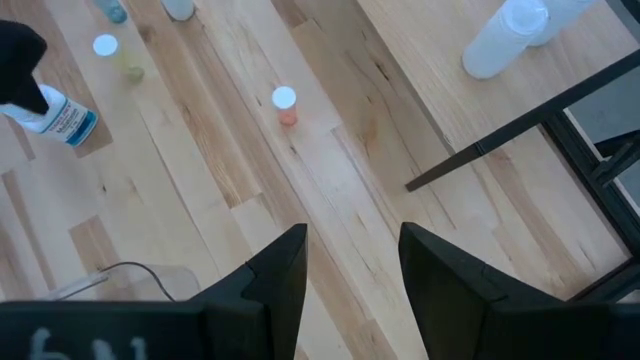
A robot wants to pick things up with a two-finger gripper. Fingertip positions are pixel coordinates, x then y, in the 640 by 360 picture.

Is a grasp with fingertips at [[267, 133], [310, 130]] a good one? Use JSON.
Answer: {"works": false, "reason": "slips"}

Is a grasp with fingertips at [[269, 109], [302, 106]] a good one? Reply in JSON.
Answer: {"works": true}

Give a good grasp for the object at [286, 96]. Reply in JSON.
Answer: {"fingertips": [[267, 112], [305, 105]]}

